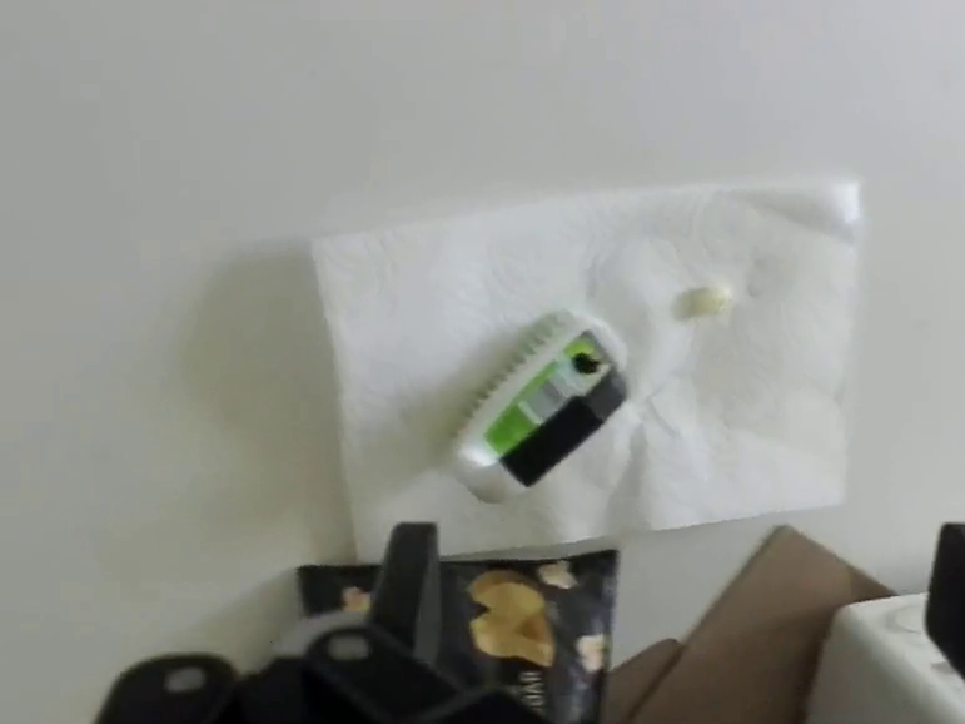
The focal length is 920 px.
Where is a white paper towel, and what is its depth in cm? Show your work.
Pixel: (720, 446)
Edges: (581, 196), (626, 533)
Span in the image = sqrt((626 - 581)**2 + (533 - 196)**2) = 340 px
True span ~ 17.2 cm
Depth = focal length * true span / span in the image = 920 * 17.2 / 340 = 46.5 cm
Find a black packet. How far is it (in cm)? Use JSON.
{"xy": [526, 609], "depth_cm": 48.7}
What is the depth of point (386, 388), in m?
0.429
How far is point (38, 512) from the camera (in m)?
0.439
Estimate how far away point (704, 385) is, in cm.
47.9
